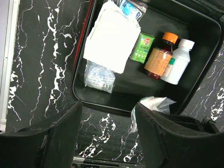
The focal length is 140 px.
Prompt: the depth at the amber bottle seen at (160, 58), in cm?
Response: Its depth is about 28.8 cm.

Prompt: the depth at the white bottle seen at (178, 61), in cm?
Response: Its depth is about 29.9 cm.

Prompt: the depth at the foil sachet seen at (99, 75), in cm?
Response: Its depth is about 30.8 cm.

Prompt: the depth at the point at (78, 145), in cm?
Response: Its depth is about 41.3 cm.

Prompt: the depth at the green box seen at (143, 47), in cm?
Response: Its depth is about 29.1 cm.

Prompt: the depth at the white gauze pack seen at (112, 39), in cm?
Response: Its depth is about 25.6 cm.

